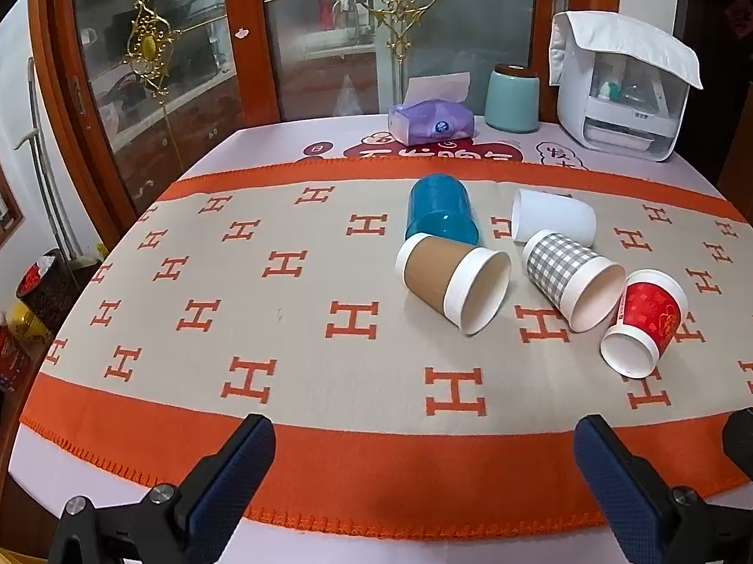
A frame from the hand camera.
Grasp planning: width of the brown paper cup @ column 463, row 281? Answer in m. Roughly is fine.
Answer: Roughly 0.06m
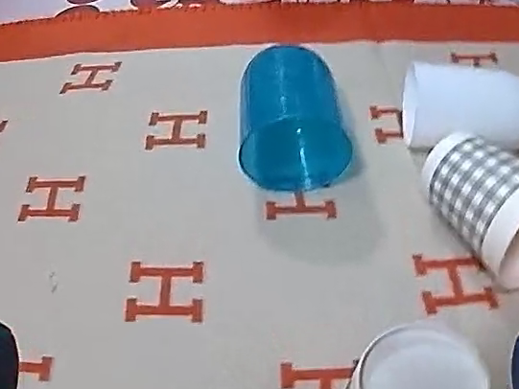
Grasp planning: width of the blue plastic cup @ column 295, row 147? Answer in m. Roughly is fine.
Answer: Roughly 0.07m
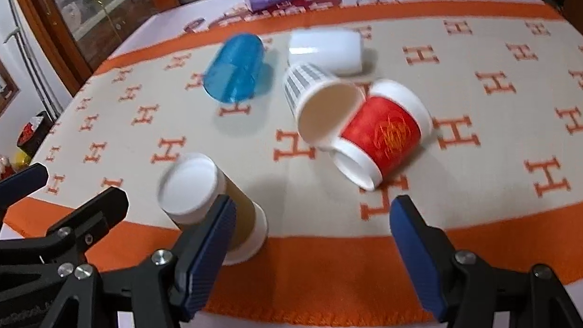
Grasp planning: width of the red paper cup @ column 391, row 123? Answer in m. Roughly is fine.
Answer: Roughly 0.06m
